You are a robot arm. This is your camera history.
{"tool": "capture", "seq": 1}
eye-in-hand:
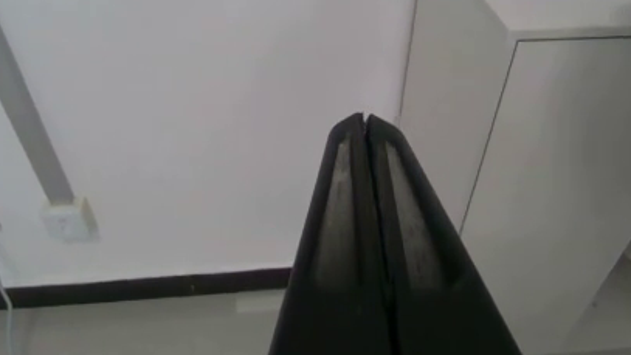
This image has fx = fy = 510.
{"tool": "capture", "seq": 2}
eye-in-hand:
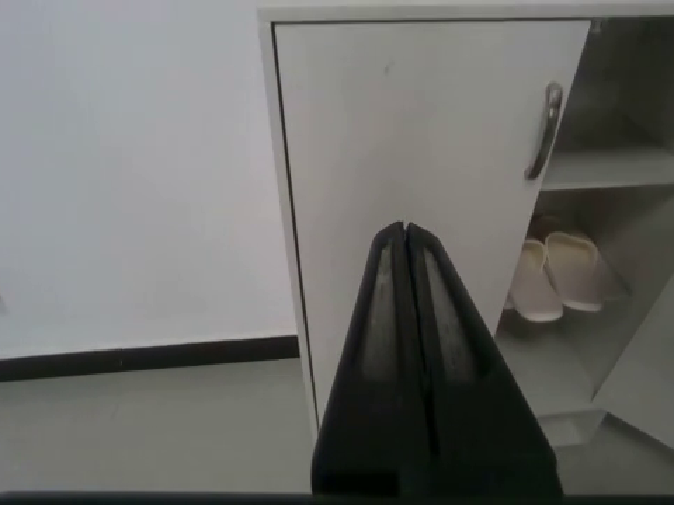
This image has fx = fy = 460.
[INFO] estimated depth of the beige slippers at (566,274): 699 mm
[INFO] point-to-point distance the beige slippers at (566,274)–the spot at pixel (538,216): 144 mm
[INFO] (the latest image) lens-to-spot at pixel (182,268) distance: 843 mm
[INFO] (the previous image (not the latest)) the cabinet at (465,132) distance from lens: 550 mm
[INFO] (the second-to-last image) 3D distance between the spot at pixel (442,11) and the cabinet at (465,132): 153 mm
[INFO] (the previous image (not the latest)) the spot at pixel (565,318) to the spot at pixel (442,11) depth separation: 239 mm
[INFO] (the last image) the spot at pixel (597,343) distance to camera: 766 mm
